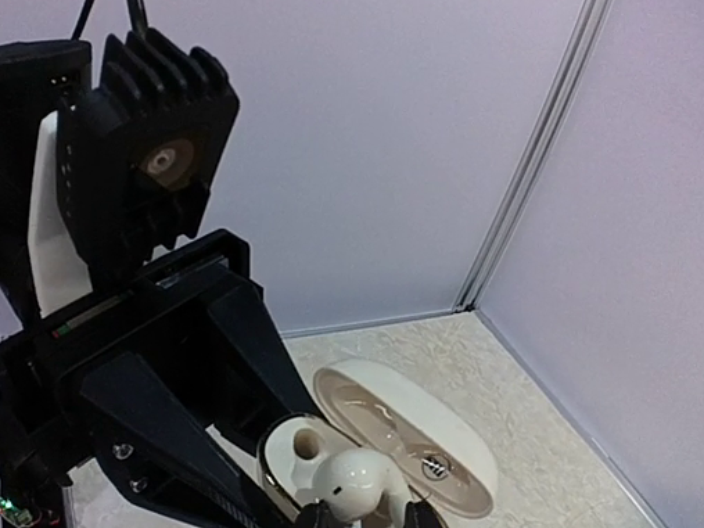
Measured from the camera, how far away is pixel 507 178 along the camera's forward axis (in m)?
0.79

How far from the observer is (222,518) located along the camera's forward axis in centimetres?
12.0

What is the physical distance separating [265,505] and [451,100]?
62.3 cm

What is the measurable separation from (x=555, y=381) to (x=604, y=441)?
0.14 m

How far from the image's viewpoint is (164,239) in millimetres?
114

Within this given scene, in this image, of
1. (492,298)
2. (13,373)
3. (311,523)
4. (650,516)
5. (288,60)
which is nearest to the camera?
(311,523)

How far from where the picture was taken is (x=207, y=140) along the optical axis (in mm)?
98

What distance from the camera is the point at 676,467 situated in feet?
1.78

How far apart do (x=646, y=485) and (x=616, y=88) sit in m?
0.62

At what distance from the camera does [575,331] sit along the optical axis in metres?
0.72

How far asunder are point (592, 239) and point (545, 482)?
1.244ft

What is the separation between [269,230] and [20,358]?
51.9cm

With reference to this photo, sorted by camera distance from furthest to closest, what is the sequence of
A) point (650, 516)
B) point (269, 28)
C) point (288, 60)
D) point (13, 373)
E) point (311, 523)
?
1. point (650, 516)
2. point (288, 60)
3. point (269, 28)
4. point (13, 373)
5. point (311, 523)

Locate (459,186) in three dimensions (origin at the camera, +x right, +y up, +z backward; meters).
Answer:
(0.172, 0.125, -0.741)

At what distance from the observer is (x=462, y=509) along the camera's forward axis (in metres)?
0.10

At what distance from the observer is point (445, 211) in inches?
29.98

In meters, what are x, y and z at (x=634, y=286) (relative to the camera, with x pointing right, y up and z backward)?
(0.422, -0.030, -0.621)

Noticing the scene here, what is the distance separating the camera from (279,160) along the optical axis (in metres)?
0.57

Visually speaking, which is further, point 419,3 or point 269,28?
point 419,3

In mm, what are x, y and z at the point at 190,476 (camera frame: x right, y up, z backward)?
(-41, -53, -106)

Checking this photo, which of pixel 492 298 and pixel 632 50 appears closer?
pixel 632 50

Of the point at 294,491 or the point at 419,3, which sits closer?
the point at 294,491

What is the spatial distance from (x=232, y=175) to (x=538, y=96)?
0.50m
